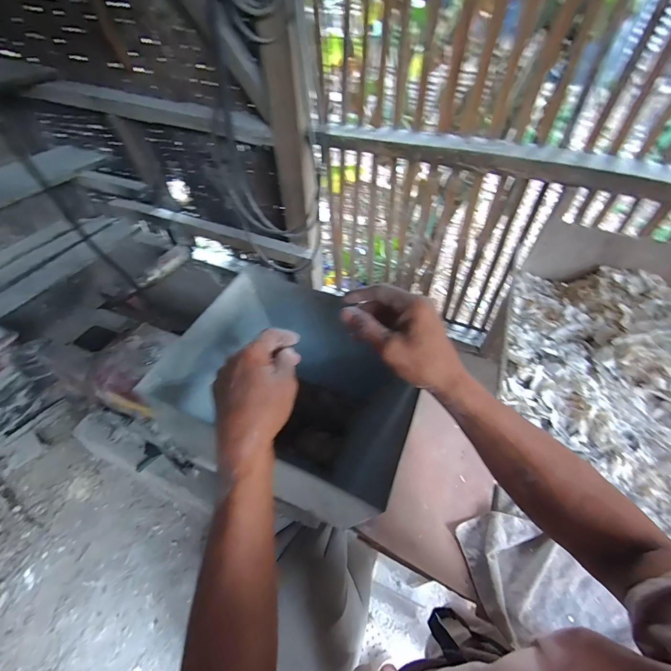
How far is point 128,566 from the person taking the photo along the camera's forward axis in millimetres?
1156

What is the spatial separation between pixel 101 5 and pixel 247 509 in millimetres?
1283

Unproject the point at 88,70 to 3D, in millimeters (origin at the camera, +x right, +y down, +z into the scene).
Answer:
(-790, -848, 1068)

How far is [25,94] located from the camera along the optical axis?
1199 millimetres

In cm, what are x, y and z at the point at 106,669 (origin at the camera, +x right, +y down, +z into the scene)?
(-69.5, 101.0, 101.2)

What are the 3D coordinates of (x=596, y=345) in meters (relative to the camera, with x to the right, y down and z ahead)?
(0.530, 0.020, 0.680)

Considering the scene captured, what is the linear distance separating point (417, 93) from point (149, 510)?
1.609 metres

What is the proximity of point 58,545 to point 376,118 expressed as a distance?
1.753 meters

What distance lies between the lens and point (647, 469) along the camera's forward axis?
0.512 metres

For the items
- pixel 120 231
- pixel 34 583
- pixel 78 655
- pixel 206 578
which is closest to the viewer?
pixel 206 578

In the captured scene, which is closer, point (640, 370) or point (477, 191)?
point (640, 370)

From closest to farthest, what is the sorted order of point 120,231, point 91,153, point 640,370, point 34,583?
1. point 640,370
2. point 34,583
3. point 91,153
4. point 120,231

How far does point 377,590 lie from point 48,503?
127.8 cm

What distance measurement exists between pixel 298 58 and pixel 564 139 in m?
0.604

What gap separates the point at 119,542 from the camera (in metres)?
1.209

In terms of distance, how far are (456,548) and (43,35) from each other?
1714mm

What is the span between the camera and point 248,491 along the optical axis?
0.889ft

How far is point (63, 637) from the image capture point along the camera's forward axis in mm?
1037

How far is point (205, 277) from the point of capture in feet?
4.985

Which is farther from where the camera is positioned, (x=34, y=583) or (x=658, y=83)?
(x=34, y=583)

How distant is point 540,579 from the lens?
17.48 inches

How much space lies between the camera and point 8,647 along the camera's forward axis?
1.036 m

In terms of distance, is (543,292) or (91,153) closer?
(543,292)
